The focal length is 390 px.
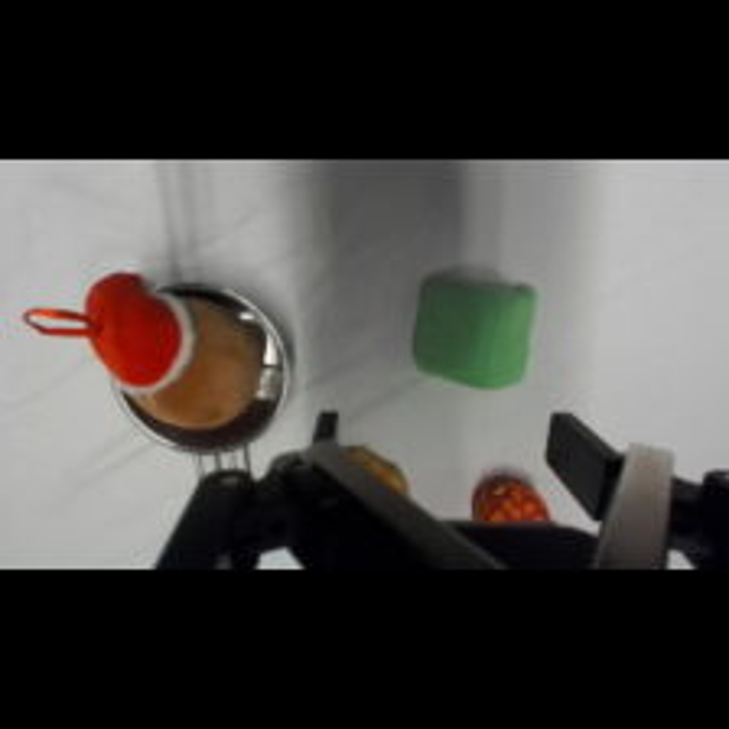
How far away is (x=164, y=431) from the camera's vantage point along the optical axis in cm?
30.8

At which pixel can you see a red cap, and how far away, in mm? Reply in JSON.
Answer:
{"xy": [135, 327], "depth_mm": 230}

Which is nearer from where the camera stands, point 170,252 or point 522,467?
point 170,252

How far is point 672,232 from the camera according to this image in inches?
12.99

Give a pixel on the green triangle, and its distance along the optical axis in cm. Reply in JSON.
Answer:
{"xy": [473, 330], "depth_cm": 30.1}

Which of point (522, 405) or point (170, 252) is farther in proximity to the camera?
point (522, 405)

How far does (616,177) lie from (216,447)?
389 mm

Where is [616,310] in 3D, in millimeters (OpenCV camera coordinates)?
(218, -51, 343)

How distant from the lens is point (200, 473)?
0.362 m

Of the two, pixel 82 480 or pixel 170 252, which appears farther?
pixel 82 480

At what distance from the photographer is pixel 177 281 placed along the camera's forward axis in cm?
32.4

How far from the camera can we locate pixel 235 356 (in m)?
0.275

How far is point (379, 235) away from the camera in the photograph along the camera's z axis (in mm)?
322

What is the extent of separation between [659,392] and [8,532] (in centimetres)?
61.9

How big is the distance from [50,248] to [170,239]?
0.096m

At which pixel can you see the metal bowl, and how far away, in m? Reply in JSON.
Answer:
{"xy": [275, 372], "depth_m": 0.324}

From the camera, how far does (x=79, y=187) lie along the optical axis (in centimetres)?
30.5

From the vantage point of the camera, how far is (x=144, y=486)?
1.192ft

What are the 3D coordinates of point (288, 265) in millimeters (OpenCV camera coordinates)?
(-64, -86, 324)
